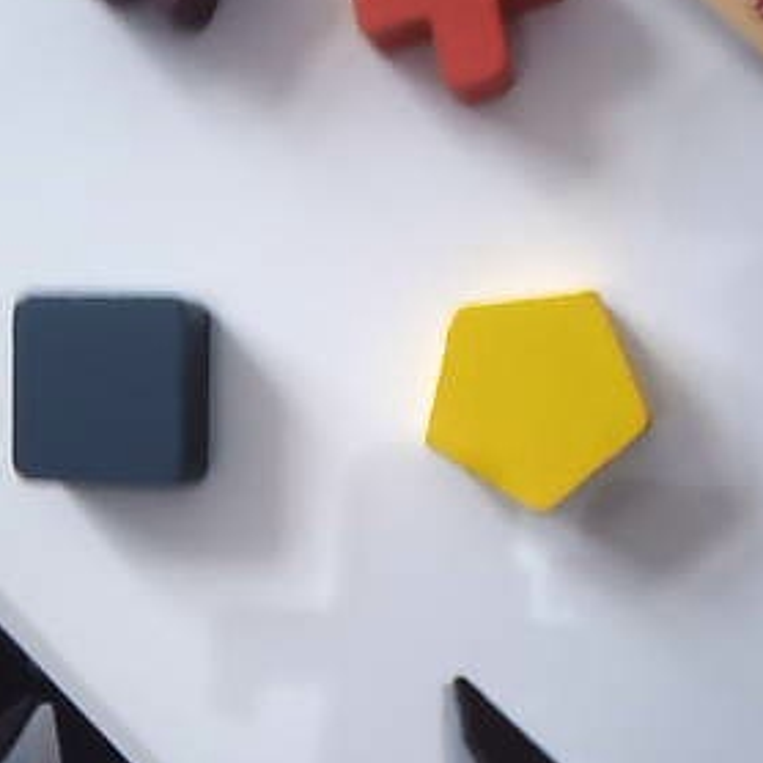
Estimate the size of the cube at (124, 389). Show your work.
Actual size ≈ 3.4 cm
Edges: (15, 389), (207, 389)
Apparent size = 207 - 15 = 192 px
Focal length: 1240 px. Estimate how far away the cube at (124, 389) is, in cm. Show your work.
Distance = focal length · actual size / apparent size = 1240 · 3.4 / 192 = 22.0 cm
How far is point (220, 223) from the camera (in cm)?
22.2
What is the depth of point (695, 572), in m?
0.21
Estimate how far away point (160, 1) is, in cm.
21.0
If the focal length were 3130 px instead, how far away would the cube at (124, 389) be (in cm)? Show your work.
Distance = focal length · actual size / apparent size = 3130 · 3.4 / 192 = 55.4 cm
